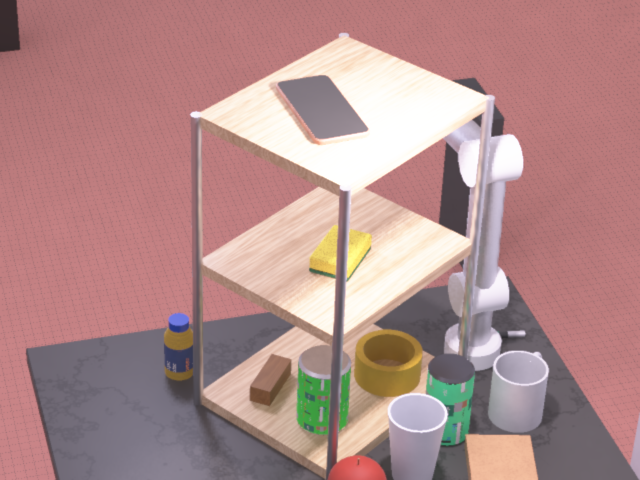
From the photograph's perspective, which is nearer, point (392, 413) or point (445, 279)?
point (392, 413)

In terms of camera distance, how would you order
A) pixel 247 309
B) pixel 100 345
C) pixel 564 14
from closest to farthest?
pixel 100 345, pixel 247 309, pixel 564 14

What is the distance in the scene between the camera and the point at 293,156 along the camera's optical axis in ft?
7.125

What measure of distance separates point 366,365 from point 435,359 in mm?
122

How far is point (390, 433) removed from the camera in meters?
2.356

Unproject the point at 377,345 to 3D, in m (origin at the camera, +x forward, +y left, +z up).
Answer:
(2.574, -0.085, -0.157)

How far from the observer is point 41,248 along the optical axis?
4029mm

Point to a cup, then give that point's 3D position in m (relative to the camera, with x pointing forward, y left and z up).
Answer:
[415,435], at (2.321, -0.128, -0.262)

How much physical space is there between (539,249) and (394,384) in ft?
5.406

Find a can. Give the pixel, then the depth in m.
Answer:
(319, 389), 2.396 m

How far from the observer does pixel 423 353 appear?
2608mm

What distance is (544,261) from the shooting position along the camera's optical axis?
4055mm

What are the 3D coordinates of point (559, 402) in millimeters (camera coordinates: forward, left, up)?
(2553, -353, -239)

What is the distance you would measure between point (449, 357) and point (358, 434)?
0.555 feet

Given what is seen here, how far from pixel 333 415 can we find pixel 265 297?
18.2 cm

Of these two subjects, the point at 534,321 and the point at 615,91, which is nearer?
the point at 534,321

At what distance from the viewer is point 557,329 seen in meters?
3.842

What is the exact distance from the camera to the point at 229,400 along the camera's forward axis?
2.504 meters

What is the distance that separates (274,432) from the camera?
2.450 m
